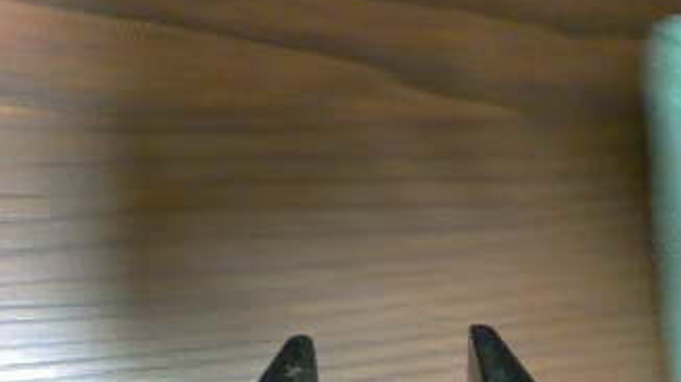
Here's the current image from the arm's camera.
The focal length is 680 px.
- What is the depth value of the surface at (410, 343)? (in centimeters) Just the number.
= 15.6
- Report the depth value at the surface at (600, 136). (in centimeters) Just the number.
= 16.7
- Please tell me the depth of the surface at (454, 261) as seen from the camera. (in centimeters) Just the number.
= 15.8
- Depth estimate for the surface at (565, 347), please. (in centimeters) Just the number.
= 16.5
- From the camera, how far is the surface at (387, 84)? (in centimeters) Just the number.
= 15.4
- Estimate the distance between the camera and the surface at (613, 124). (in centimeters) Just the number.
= 16.7
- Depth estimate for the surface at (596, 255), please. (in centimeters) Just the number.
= 16.7
